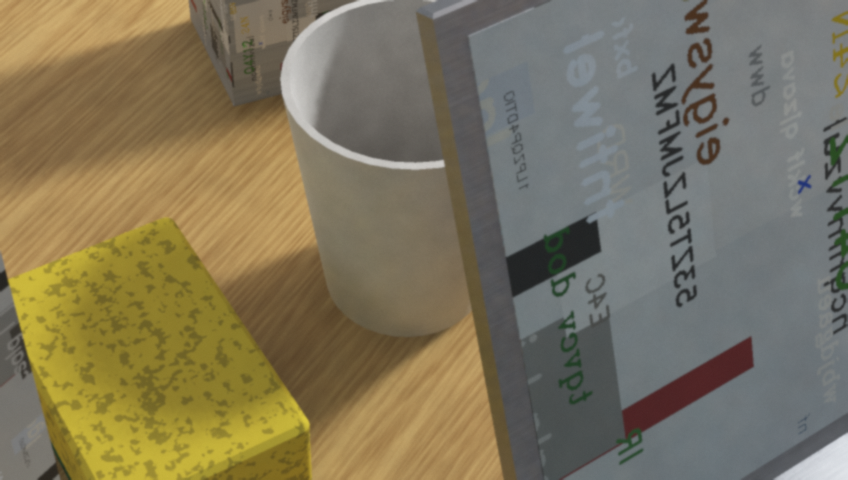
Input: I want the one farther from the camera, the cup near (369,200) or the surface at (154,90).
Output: The surface at (154,90) is more distant.
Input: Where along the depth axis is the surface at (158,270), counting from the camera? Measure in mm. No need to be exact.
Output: Somewhere near 551 mm.
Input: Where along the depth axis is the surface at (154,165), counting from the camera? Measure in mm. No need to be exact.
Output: 642 mm.
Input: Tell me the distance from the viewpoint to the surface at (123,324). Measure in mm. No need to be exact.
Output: That's 534 mm.
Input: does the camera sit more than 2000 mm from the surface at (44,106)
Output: No.
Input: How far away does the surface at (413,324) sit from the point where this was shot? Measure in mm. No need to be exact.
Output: I'd say 579 mm.
